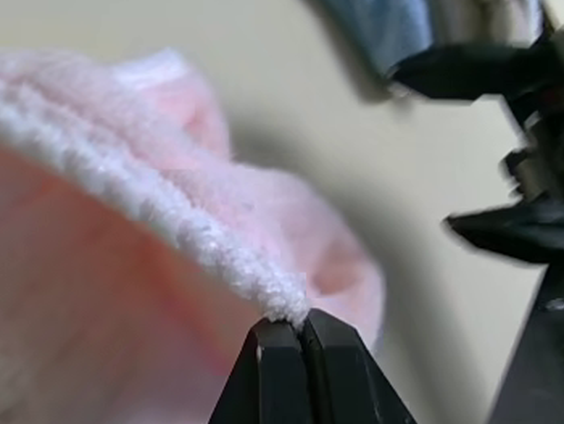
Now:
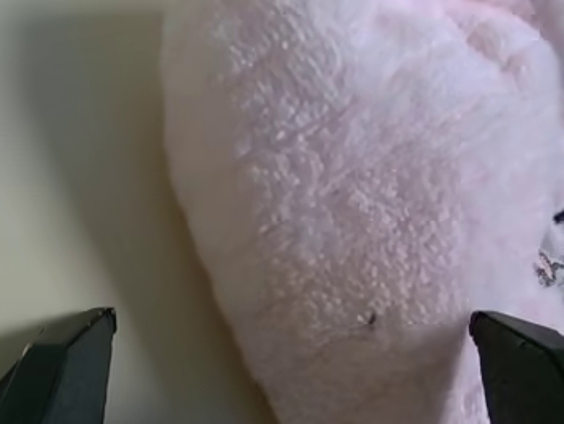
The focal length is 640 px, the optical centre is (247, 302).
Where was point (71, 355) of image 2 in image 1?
on the gripper
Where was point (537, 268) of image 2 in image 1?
moved
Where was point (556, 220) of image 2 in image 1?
moved
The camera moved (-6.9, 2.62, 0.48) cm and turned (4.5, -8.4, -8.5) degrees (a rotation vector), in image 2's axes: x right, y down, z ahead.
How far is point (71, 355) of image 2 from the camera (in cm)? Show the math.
Same point in image 1: it moves with the camera, so can't triangulate
Depth ~ 9.7 cm
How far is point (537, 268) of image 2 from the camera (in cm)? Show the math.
Same point in image 1: it moved, so can't triangulate
Depth ~ 16.4 cm
